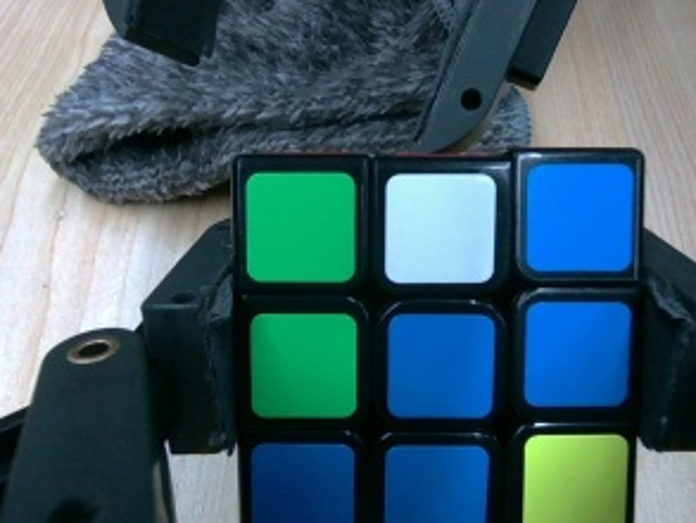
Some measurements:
Give the depth of the puzzle cube at (440, 343) relative to the camera. Use meters. Leave out the unit.
0.062
what's the real distance the puzzle cube at (440, 343) to the point at (450, 127)
Use meters. Leave out the unit.
0.032
State how much farther from the camera the point at (110, 96) is than the point at (644, 334). Use meters. Leave out the unit.
0.085
In terms of depth, which comes first from the camera: the point at (62, 267) or the point at (576, 464)?
point at (576, 464)
